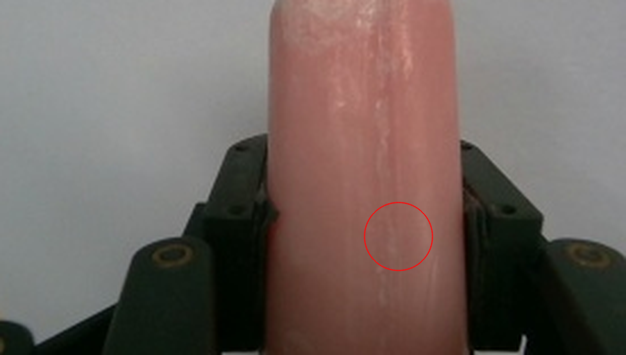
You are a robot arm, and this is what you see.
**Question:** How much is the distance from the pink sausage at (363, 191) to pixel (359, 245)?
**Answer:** 0.8 cm

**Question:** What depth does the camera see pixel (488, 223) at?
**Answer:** 7.5 cm

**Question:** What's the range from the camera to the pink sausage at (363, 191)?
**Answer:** 7.3 cm

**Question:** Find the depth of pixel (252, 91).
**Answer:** 14.9 cm

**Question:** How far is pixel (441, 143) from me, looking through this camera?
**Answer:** 7.5 cm

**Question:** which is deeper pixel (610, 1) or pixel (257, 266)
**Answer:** pixel (610, 1)

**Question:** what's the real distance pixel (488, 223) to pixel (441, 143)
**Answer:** 1.4 cm

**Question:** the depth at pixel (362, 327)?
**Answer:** 7.2 cm

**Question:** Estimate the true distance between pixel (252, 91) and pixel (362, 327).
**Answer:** 9.4 cm

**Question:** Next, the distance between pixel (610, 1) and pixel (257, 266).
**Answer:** 13.9 cm

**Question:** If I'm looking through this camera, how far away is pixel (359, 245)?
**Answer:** 7.3 cm

